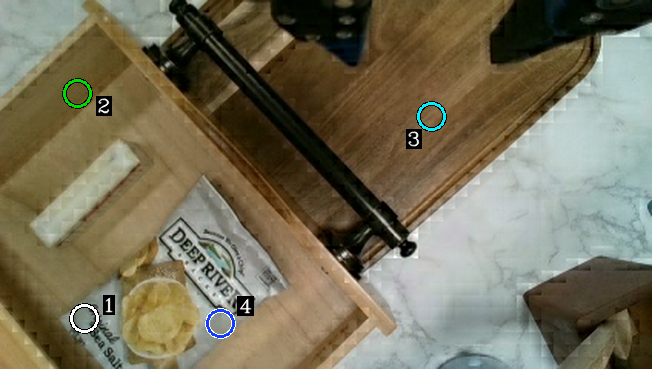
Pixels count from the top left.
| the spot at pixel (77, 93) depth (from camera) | 455 mm |
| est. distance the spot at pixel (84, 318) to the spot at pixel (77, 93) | 211 mm |
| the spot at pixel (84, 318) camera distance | 427 mm |
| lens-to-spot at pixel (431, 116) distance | 468 mm |
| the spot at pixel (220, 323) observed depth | 424 mm |
